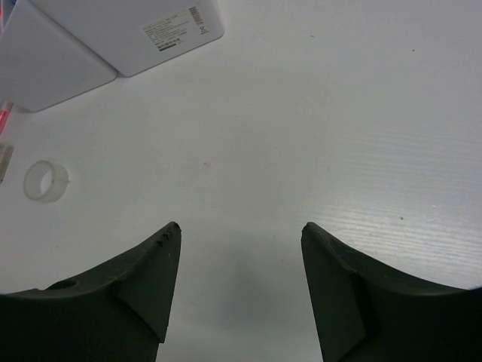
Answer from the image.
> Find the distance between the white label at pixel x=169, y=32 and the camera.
12.9 in, roughly.
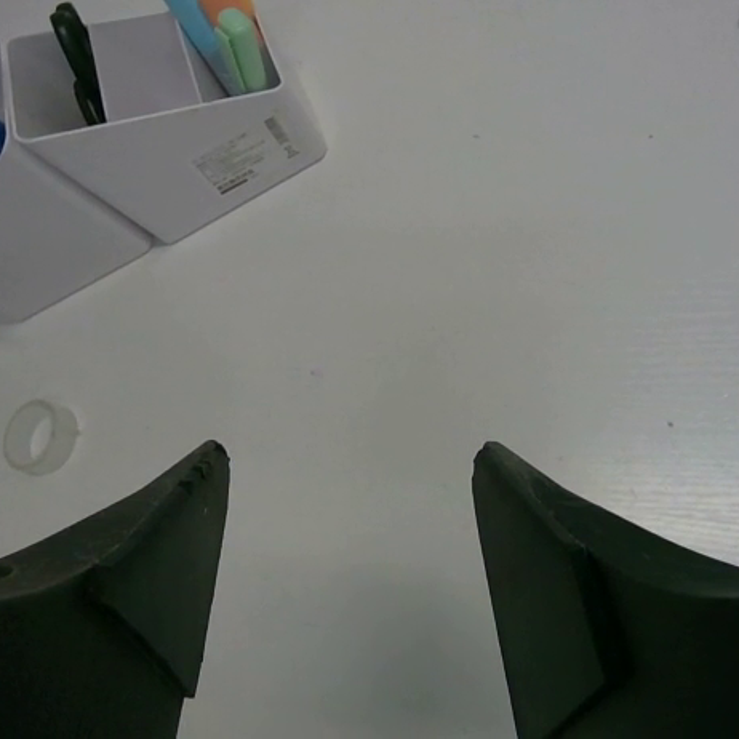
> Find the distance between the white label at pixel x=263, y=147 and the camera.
16.3 in, roughly.
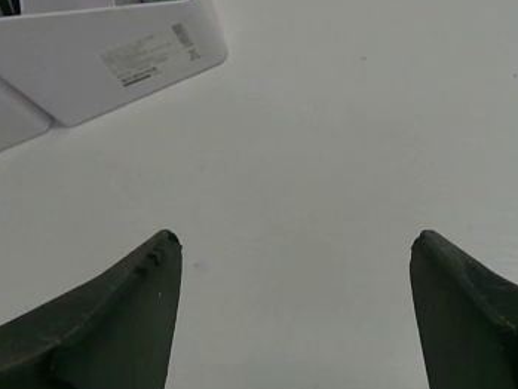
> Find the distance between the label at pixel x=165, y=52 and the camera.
16.4 in, roughly.
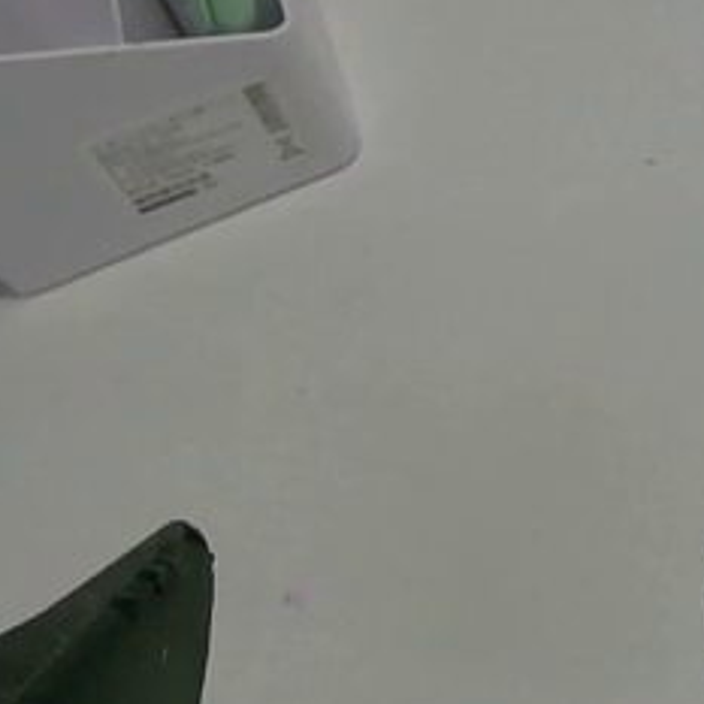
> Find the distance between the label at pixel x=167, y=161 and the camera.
15.7 in, roughly.
